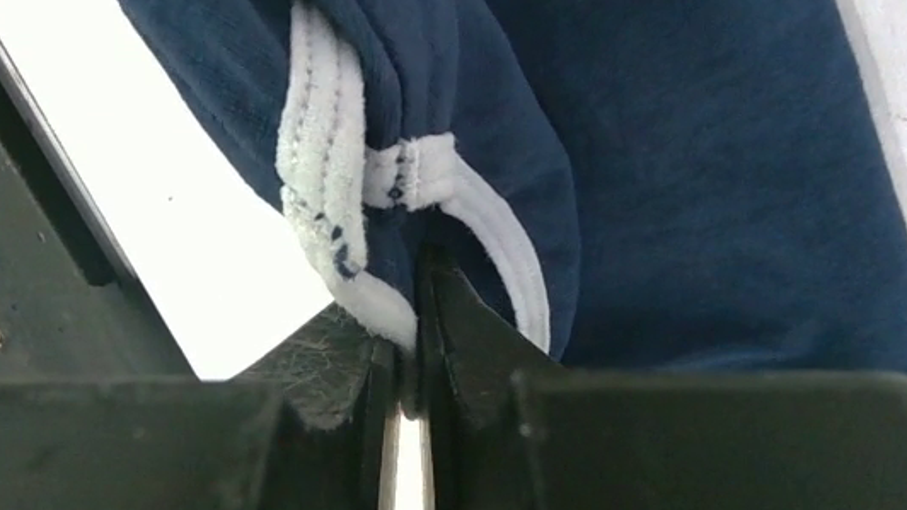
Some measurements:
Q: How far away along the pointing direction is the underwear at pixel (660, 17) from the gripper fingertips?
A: 28 millimeters from the fingertips.
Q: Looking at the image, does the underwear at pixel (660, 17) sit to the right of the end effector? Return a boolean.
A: True
